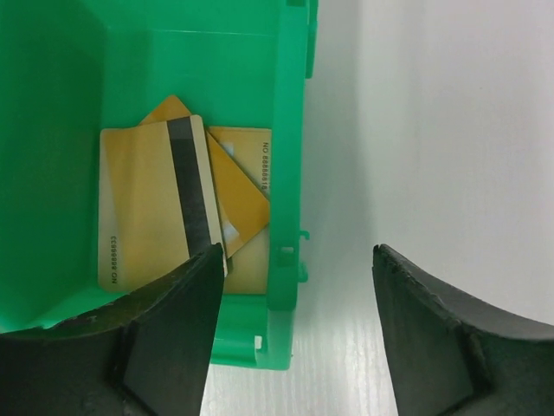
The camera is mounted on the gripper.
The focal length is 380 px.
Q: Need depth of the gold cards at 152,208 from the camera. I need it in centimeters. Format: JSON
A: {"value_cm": 20.4}
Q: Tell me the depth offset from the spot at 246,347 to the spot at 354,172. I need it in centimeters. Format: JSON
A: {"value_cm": 3.7}
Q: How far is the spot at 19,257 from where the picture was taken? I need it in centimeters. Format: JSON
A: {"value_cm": 15.6}
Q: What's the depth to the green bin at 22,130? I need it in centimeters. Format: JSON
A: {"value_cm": 15.6}
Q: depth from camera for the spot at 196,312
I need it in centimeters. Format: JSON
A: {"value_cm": 11.3}
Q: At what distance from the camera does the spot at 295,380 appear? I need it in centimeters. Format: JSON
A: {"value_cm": 20.0}
